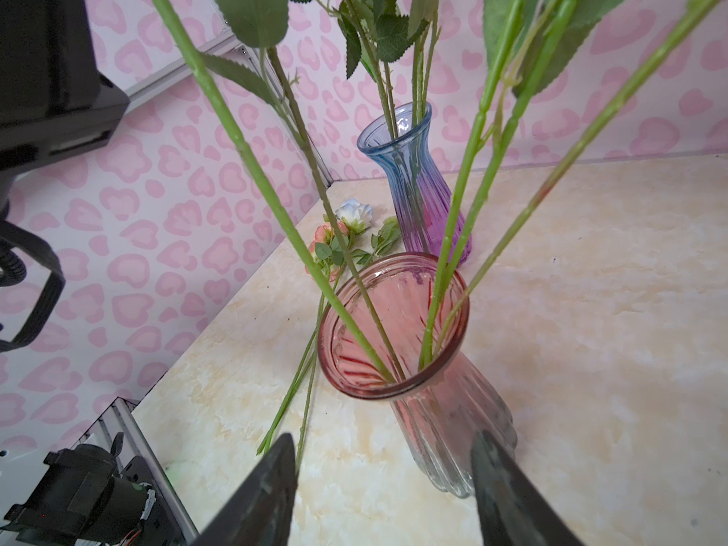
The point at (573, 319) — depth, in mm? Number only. 341
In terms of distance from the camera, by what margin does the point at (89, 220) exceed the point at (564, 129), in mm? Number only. 115
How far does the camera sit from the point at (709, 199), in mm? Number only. 356
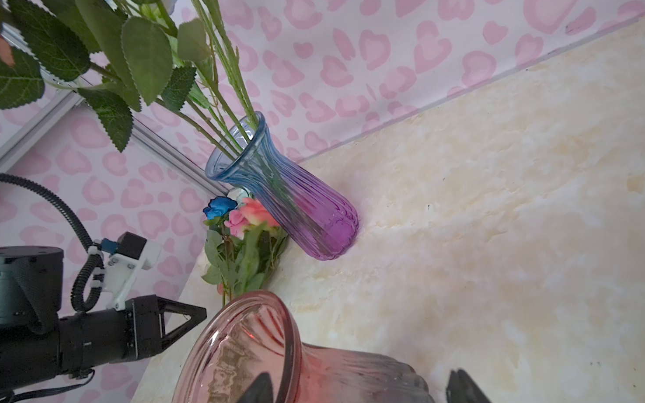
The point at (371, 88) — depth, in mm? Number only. 584
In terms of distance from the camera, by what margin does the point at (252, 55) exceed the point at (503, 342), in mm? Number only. 345
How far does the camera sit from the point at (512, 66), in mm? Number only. 468
